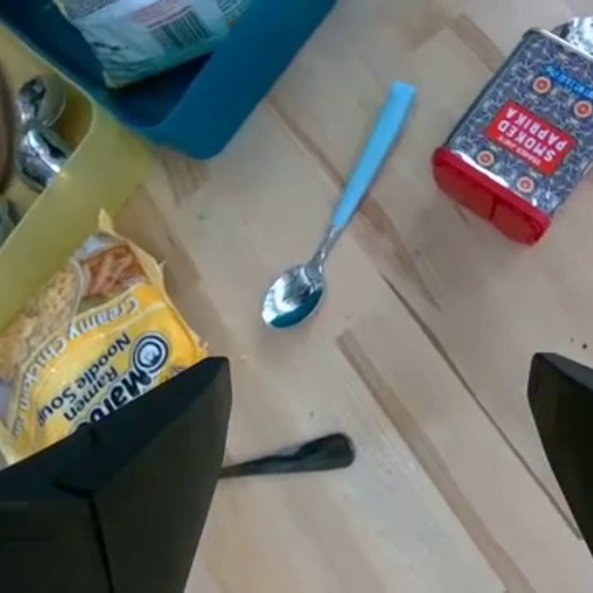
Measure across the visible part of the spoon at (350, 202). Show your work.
True size ≈ 15.4 cm
Edges: (275, 326), (412, 100)
Size in the image = √((412 - 275)² + (326 - 100)²) = 264 px
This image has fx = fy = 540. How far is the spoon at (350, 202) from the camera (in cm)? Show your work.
Depth = focal length × true size / size in the image = 540 × 15.4 / 264 = 31.5 cm
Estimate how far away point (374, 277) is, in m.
0.305
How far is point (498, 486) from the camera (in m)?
0.276
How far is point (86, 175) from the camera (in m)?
0.299
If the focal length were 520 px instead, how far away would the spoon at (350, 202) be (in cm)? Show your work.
Depth = focal length × true size / size in the image = 520 × 15.4 / 264 = 30.3 cm
